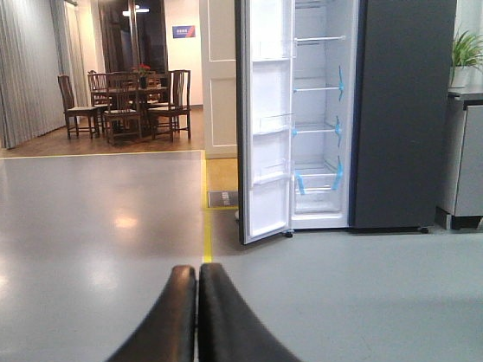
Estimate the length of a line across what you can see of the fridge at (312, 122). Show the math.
True size ≈ 115.8 cm
Edge pixels: (237, 122), (443, 122)
Size in the image = 443 - 237 = 206 px
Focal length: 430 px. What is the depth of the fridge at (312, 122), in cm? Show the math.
Distance = focal length * true size / size in the image = 430 * 115.8 / 206 = 241.7 cm
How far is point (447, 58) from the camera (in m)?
2.29
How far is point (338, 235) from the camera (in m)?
2.54
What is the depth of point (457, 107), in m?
2.43
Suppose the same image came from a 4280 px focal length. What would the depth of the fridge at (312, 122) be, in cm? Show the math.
Distance = focal length * true size / size in the image = 4280 * 115.8 / 206 = 2405.9 cm
